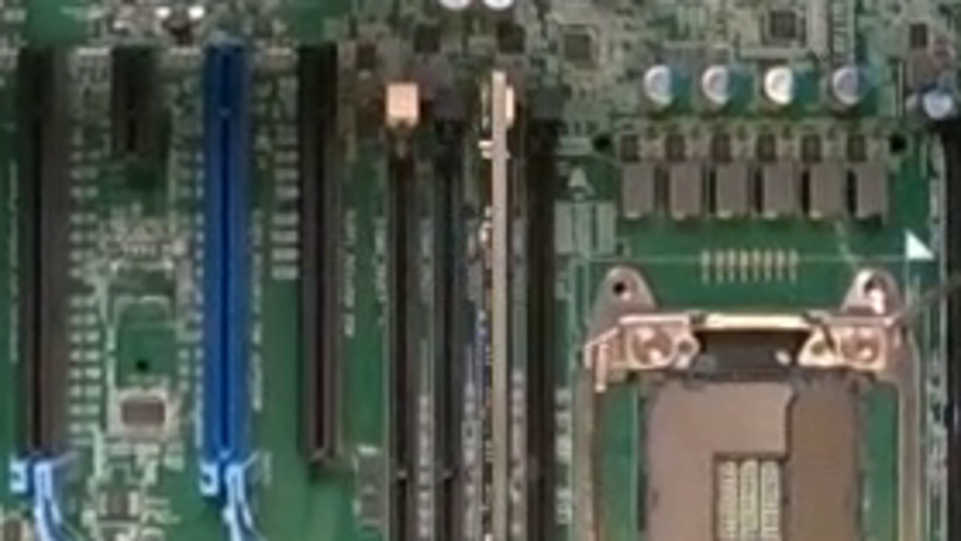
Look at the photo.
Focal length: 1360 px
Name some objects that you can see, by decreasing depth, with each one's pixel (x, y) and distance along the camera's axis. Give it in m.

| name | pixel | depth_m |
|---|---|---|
| black memory slot | [318, 77] | 0.297 |
| black memory slot | [43, 77] | 0.294 |

